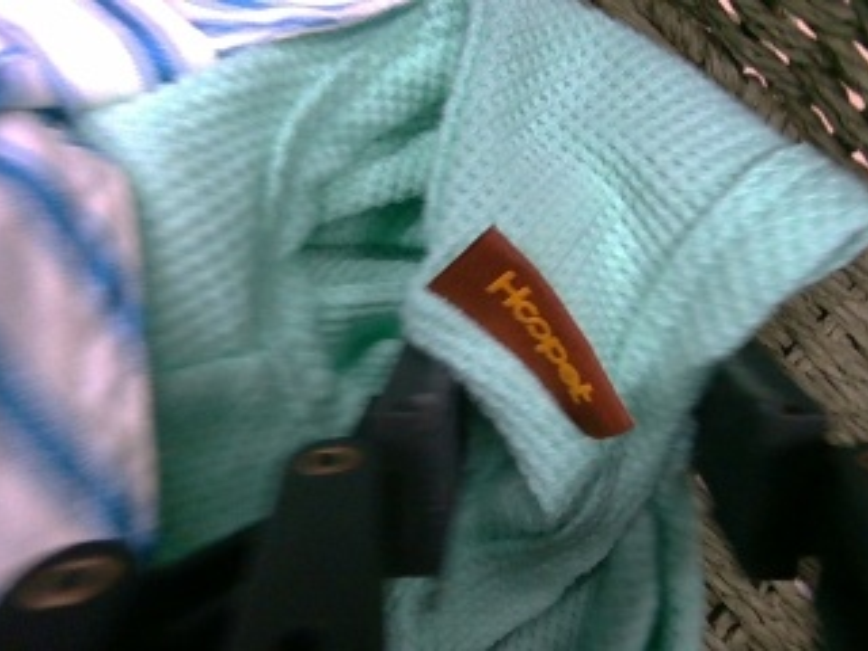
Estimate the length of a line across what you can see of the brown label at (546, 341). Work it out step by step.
Real size ≈ 3.7 cm
Edge pixels: (461, 256), (631, 426)
Size in the image = sqrt((631 - 461)^2 + (426 - 256)^2) = 240 px
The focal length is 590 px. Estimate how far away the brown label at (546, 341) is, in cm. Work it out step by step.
Depth = focal length * real size / size in the image = 590 * 3.7 / 240 = 9.1 cm
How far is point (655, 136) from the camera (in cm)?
9.1
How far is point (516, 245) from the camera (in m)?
0.092
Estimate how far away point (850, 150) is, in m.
0.121
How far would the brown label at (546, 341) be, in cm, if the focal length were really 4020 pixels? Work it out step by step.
Depth = focal length * real size / size in the image = 4020 * 3.7 / 240 = 62.0 cm
